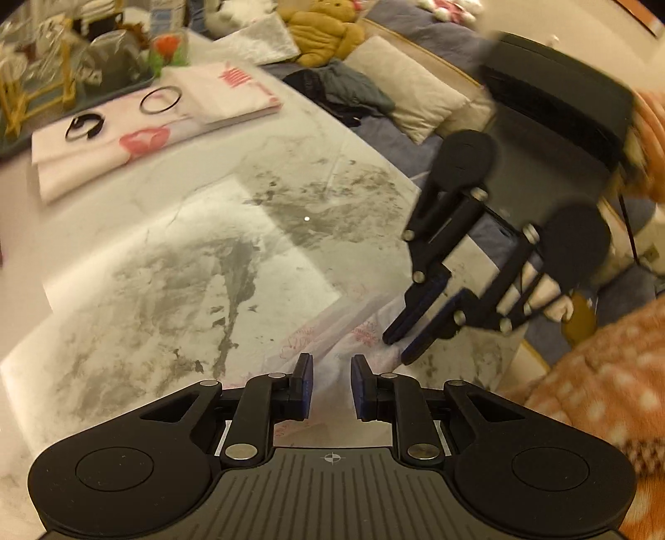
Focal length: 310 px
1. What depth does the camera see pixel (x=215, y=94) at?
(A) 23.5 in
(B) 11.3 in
(B)
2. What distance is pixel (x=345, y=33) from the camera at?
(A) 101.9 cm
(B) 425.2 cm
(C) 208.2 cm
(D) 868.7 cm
(A)
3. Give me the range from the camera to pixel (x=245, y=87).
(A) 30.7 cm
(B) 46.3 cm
(A)
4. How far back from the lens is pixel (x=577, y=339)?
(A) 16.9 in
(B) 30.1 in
(B)
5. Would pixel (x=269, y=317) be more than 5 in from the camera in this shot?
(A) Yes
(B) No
(A)
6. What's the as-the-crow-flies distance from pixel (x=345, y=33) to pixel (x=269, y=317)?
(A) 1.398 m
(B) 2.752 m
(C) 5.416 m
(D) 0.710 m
(A)
